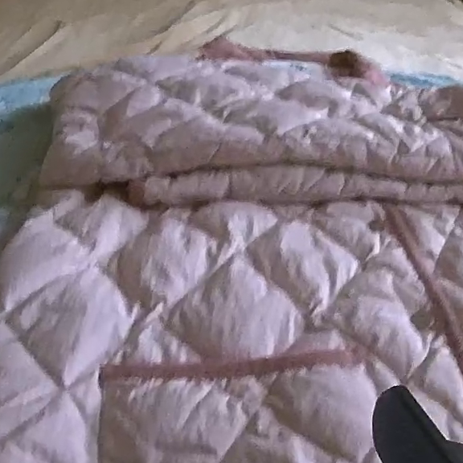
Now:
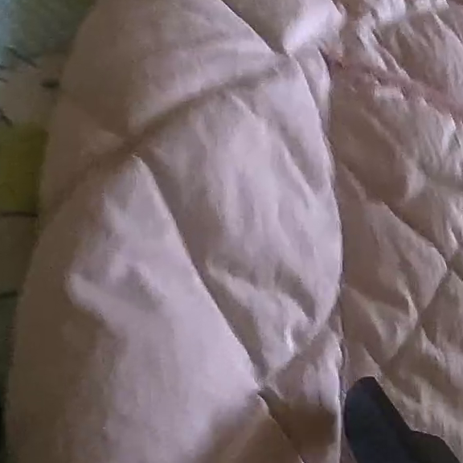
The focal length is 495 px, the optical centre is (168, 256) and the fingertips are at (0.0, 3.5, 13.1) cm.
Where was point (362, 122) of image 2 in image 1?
[117, 423]
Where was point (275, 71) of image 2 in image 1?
[44, 412]
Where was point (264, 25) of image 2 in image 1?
[51, 367]
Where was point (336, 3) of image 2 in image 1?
[130, 306]
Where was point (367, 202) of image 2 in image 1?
out of view
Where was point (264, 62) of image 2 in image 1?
[42, 403]
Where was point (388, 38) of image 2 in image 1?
[173, 319]
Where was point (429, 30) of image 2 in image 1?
[215, 291]
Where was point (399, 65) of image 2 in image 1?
[179, 343]
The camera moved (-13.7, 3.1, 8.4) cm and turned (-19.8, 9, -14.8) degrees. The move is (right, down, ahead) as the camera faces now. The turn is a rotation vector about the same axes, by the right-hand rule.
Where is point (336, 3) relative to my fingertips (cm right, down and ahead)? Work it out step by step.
Same point in image 1: (130, 306)
Lens distortion: too large to triangulate
Estimated depth ~ 18.6 cm
Right of the camera ~ 7.3 cm
Down from the camera ~ -11.0 cm
From the fingertips = (right, down, depth) - fingertips = (7.3, -11.0, 18.6) - (0.0, 3.5, 13.1) = (7.3, -14.5, 5.5) cm
Would the fingertips close on that exact spot? no
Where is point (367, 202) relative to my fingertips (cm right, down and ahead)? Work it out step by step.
Same point in image 1: out of view, so can't triangulate
Estimated depth ~ 14.4 cm
Right of the camera ~ 6.2 cm
Down from the camera ~ -1.7 cm
From the fingertips = (right, down, depth) - fingertips = (6.2, -1.7, 14.4) - (0.0, 3.5, 13.1) = (6.2, -5.2, 1.3) cm
Would the fingertips close on that exact spot? no
